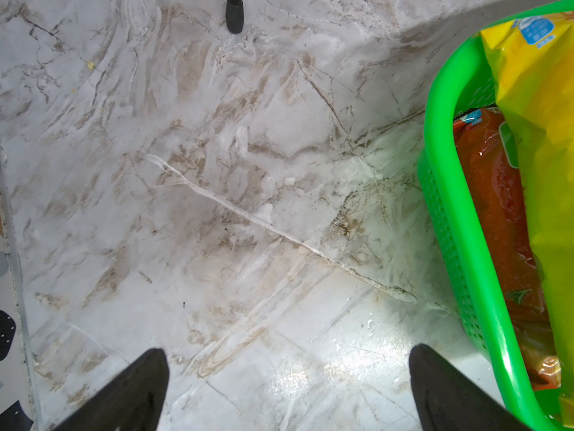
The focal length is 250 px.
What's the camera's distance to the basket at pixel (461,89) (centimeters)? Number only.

15.5

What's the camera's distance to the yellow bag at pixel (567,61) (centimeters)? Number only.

11.8

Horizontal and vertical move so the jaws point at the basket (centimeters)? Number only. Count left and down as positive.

-10.8, -8.4

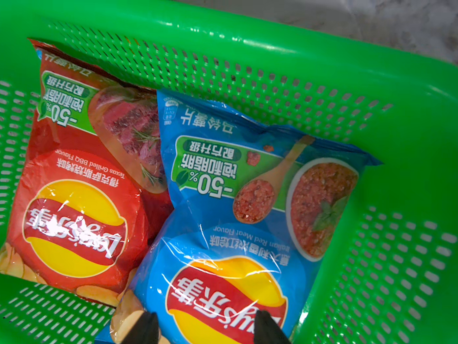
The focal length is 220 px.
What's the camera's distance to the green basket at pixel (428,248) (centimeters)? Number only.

12.9

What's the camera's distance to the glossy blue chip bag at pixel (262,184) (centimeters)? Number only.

14.3

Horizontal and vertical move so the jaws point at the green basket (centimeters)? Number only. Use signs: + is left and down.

-13.0, -0.4

